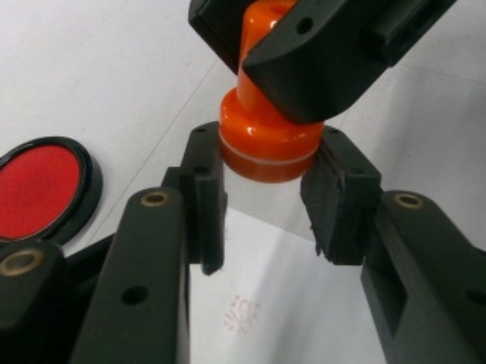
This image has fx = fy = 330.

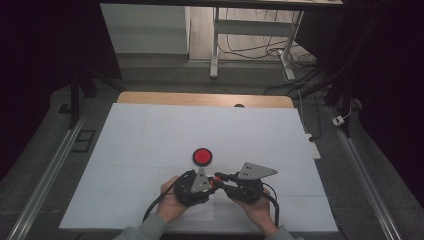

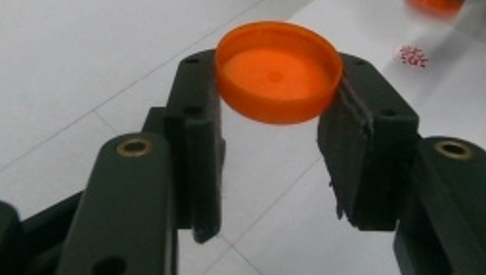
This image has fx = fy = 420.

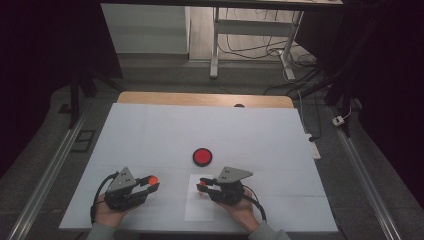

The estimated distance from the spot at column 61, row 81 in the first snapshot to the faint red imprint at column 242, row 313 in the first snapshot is 201 millimetres.
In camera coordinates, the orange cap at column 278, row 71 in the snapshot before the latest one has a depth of 108 millimetres.
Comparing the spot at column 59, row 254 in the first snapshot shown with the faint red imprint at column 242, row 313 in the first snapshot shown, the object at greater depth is the faint red imprint at column 242, row 313 in the first snapshot shown.
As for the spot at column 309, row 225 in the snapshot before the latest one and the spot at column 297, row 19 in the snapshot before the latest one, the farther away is the spot at column 297, row 19 in the snapshot before the latest one.
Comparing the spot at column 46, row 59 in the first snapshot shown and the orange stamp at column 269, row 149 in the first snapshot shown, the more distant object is the spot at column 46, row 59 in the first snapshot shown.
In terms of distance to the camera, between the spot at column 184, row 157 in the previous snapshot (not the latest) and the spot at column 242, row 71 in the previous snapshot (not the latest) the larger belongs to the spot at column 242, row 71 in the previous snapshot (not the latest).
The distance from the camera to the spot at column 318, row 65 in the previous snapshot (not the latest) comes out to 109 millimetres.
